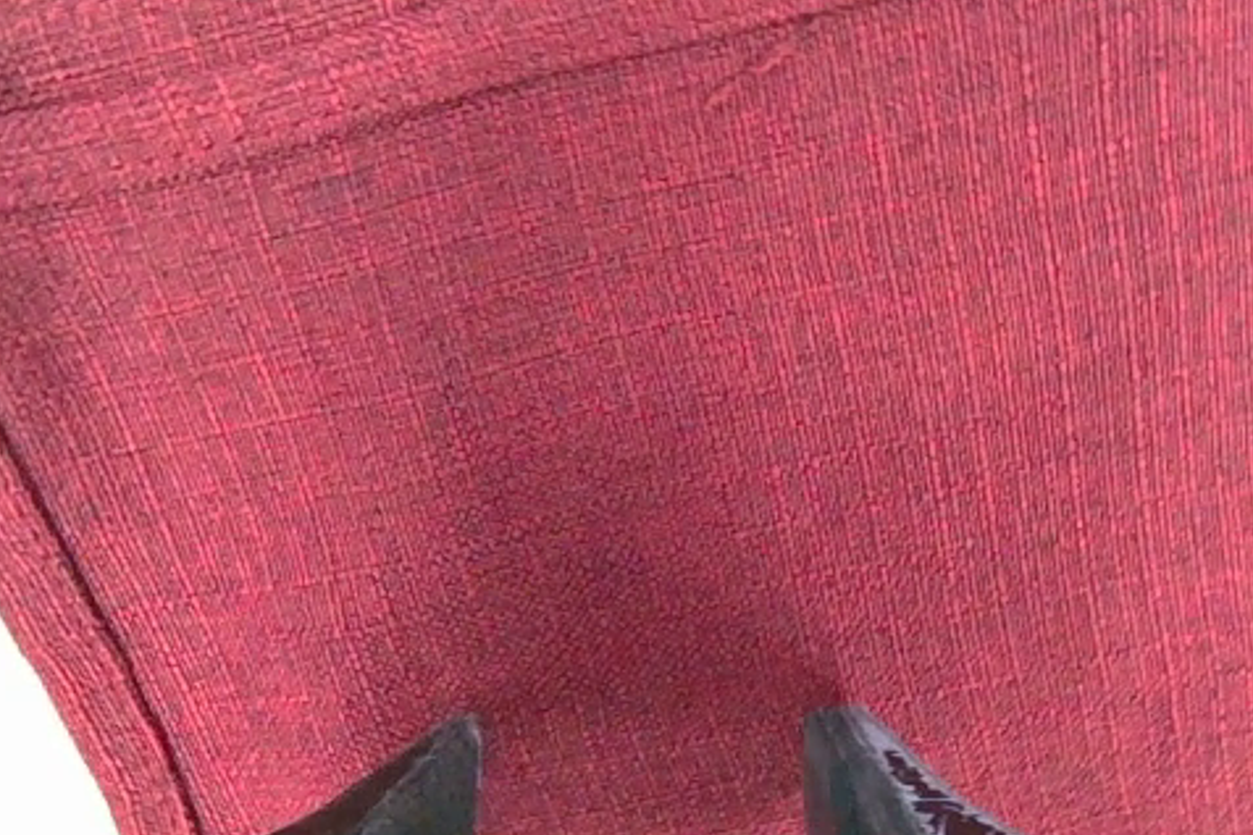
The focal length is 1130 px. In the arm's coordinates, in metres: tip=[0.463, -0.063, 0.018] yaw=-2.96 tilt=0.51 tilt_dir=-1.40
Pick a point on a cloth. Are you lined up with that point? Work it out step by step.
Cloth: at (1049, 324)
Spot straight below the gripper: (657, 723)
Error right in the picture ≈ 0.047 m
Error up in the picture ≈ 0.053 m
Picture right, in the arm's axes = (cos(yaw), sin(yaw)) = (cos(-2.96), sin(-2.96)) = (-0.984, -0.181)
Picture up, in the arm's axes = (-sin(yaw), cos(yaw)) = (0.181, -0.984)
Move = error right × picture right + error up × picture up = 0.047 × (-0.984, -0.181) + 0.053 × (0.181, -0.984) = (-0.037, -0.061) m
Target = tip + move = (0.463, -0.063) + (-0.037, -0.061) = (0.426, -0.124) m
Length of the move = √((-0.037)² + (-0.061)²) = 0.071 m
Lined up (within 0.02 m)? 0.071 ≥ 0.02, so no
